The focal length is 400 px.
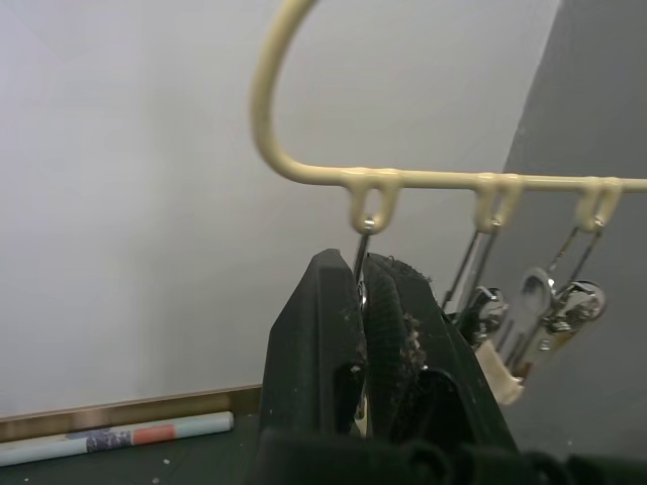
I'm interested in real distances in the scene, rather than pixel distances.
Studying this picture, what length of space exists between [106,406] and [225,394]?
22.5 centimetres

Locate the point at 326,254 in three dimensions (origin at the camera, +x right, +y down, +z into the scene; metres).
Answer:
(0.001, 0.002, 0.093)

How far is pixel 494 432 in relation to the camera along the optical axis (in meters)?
0.061

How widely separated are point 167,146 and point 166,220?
11.3cm

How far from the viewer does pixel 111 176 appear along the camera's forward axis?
0.540 meters

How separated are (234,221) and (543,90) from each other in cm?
54.2

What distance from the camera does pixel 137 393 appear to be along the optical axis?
0.750 meters

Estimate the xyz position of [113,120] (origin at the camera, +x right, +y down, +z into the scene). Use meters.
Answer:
(-0.269, -0.160, 0.506)

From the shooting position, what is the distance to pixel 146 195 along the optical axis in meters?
0.563

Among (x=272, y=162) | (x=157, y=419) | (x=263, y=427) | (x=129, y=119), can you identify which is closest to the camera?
(x=263, y=427)

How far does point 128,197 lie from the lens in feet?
1.833

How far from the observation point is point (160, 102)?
1.665 feet

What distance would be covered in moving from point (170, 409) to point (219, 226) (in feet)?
1.427

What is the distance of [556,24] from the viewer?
1.965ft

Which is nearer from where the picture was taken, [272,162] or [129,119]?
[272,162]

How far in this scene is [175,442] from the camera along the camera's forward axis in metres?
0.811

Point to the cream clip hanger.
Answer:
(434,182)

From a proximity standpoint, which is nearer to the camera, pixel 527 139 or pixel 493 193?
pixel 493 193
